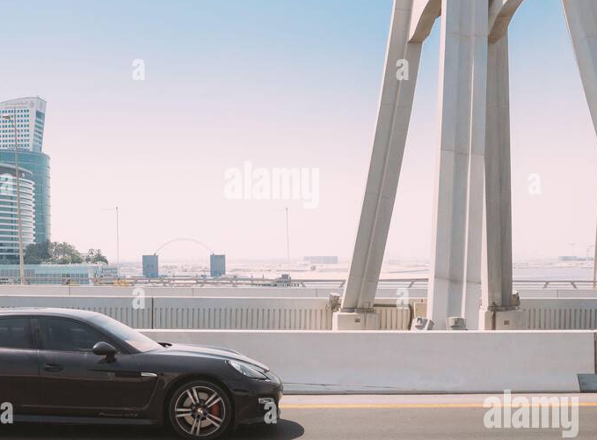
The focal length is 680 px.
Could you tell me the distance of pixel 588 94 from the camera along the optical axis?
13.6 metres

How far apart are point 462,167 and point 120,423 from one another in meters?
9.04

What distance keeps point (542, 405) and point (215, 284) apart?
114ft

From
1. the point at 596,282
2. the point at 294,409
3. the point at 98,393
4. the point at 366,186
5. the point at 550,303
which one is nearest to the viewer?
the point at 98,393

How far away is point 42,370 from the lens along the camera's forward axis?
7.23m

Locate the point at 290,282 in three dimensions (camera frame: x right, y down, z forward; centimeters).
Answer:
(-50, 374, 4010)

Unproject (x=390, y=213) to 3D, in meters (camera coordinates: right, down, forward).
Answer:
(2.41, -0.17, 17.93)

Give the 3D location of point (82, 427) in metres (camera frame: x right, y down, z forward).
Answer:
(-2.50, 2.39, 7.70)

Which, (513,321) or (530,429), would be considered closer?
(530,429)

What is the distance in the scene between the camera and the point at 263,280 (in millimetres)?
40726

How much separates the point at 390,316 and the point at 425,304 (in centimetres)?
141

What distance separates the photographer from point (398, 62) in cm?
1763

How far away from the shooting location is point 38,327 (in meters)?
7.50

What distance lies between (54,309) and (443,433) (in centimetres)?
470

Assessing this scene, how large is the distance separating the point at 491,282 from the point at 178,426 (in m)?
13.7

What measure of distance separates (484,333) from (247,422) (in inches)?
184

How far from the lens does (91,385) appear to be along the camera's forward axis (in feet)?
23.6

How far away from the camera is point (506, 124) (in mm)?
18818

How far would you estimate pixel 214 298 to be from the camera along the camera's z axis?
72.4 feet

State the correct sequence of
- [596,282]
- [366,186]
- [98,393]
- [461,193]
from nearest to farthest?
[98,393] → [461,193] → [366,186] → [596,282]

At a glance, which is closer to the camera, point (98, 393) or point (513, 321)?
point (98, 393)

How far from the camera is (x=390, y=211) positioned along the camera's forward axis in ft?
58.9

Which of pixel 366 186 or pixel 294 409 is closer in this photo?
pixel 294 409
